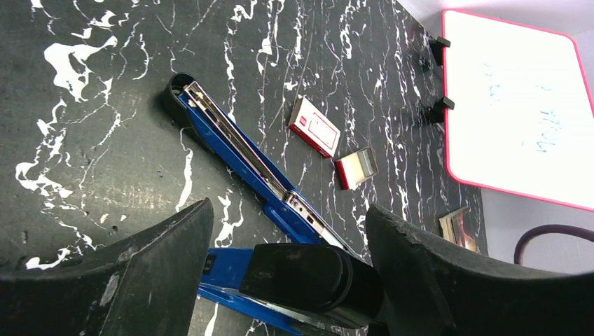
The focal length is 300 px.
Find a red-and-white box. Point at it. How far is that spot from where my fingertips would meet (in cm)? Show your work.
Where the fingertips would meet: pixel (286, 207), depth: about 14.9 cm
Red-and-white box: pixel (314, 127), depth: about 34.6 cm
Ahead = object depth - fingertip depth = 34.6 - 14.9 = 19.7 cm
Right of the fingertips: about 2.9 cm
Down from the fingertips: about -6.8 cm
Total distance = sqrt(ahead^2 + right^2 + down^2) = sqrt(19.7^2 + 2.9^2 + (-6.8)^2) = 21.0 cm
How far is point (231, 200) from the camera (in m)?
0.27
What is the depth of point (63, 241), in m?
0.19
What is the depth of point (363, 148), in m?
0.41
